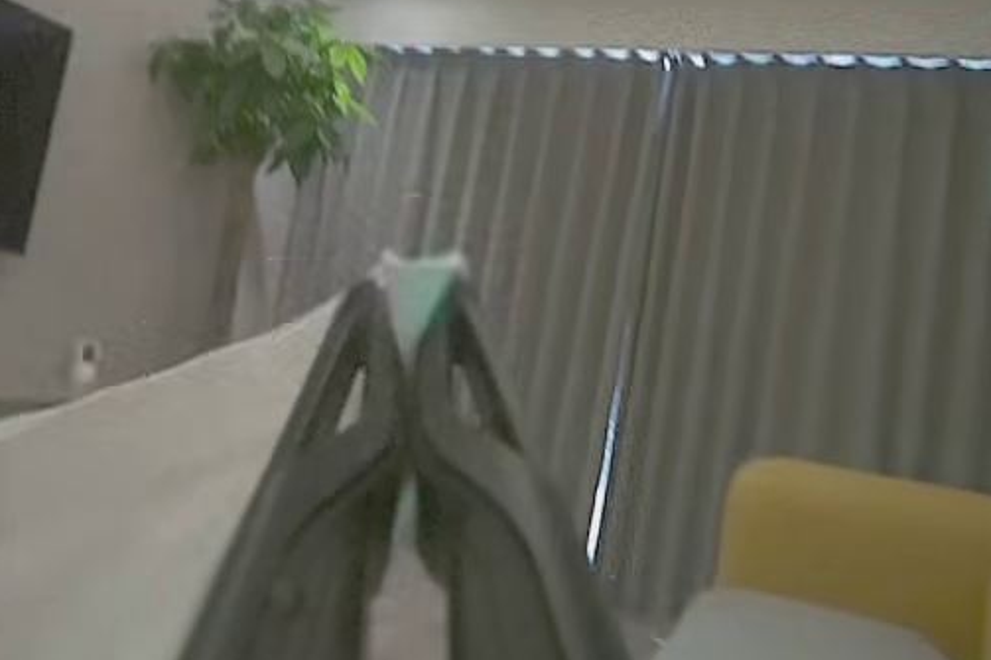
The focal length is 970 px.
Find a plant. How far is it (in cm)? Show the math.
Pixel: (270, 73)
Edge pixels: (153, 73), (362, 101)
Apparent size = √((362 − 153)² + (101 − 73)²) = 211 px
Physical size ≈ 77.2 cm
Depth = focal length × physical size / apparent size = 970 × 77.2 / 211 = 354.9 cm
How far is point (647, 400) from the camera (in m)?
3.565
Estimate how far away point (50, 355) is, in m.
3.108
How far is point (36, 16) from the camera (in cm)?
287.7
